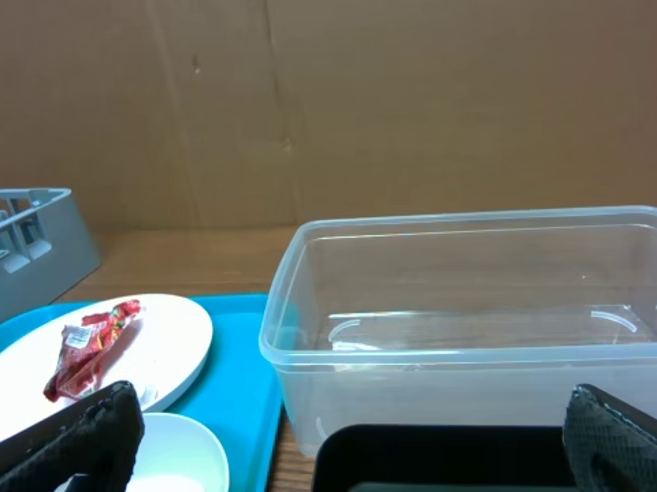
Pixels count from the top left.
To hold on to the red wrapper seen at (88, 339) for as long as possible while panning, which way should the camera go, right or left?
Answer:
left
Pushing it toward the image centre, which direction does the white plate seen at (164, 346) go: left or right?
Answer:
right
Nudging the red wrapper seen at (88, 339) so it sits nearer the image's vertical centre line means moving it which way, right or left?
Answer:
right
